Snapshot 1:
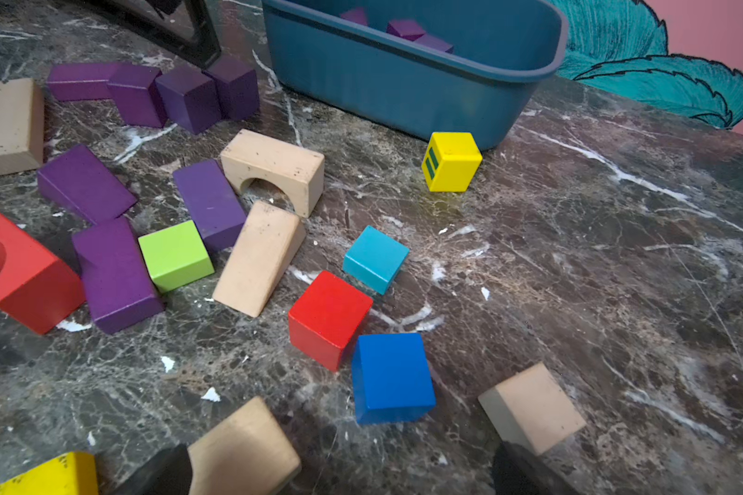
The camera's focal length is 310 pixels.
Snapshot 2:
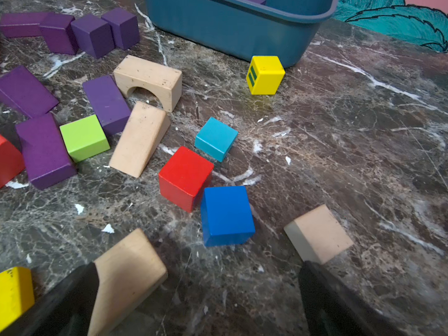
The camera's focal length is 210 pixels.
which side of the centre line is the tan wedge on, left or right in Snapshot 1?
left
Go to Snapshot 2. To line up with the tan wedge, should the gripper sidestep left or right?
left
